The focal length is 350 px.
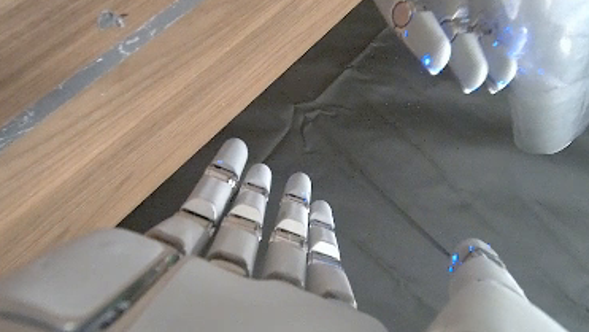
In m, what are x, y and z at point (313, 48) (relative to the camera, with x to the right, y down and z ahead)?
(0.036, -0.189, 0.640)

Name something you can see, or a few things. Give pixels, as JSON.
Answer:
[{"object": "roll", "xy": [577, 11]}]

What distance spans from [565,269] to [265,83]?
60.8 centimetres

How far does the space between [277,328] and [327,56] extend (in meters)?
0.61

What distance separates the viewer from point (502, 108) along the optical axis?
66.8 cm

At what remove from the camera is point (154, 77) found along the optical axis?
0.34m

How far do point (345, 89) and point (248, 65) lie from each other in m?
0.20

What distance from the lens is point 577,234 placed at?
619 mm

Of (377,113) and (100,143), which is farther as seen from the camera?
(377,113)

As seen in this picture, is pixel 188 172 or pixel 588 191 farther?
pixel 588 191

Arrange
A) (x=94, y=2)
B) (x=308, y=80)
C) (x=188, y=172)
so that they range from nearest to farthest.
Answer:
(x=94, y=2), (x=188, y=172), (x=308, y=80)

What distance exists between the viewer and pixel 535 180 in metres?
0.64

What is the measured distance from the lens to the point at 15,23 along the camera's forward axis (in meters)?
0.21

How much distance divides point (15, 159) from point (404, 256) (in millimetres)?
496

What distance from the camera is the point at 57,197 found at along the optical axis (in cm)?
34.5

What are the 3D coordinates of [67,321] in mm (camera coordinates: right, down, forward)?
(-36, 23, 56)

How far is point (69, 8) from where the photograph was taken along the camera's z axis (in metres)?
0.23

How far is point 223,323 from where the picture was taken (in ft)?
0.21
